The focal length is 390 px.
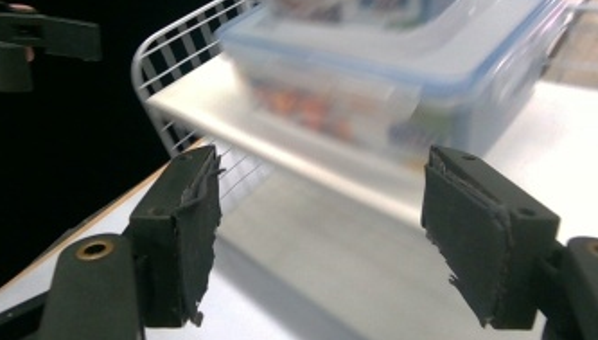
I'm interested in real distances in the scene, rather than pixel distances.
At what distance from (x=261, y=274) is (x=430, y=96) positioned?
0.322 meters

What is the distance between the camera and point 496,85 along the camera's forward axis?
0.603ft

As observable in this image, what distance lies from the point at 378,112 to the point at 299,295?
266 millimetres

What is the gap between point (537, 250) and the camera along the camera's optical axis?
2.80 inches

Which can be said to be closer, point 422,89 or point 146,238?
point 146,238

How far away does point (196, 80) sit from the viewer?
1.246ft

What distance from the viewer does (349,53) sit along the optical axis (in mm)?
208

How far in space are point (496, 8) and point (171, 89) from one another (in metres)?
0.288

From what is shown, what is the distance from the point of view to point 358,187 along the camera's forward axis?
22.7 centimetres

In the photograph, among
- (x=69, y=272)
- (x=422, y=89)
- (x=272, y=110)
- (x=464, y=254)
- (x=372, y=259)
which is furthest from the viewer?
(x=372, y=259)

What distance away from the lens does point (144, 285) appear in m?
0.071

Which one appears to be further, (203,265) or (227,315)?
(227,315)

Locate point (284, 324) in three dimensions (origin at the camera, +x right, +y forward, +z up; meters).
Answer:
(-0.015, 0.393, -0.153)

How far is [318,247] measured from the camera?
0.434 meters

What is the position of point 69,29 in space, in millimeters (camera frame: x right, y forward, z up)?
(-154, 252, 94)

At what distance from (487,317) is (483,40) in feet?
0.513

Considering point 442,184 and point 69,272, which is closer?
point 69,272

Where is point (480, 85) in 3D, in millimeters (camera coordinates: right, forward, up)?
(79, 171, 37)

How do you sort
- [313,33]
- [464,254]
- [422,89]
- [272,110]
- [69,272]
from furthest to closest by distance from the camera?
[272,110] > [313,33] > [422,89] > [464,254] > [69,272]

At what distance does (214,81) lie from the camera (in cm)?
36.8

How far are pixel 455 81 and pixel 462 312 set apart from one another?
253mm

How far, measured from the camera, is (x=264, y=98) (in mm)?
282

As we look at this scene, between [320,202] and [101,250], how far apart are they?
1.380 feet
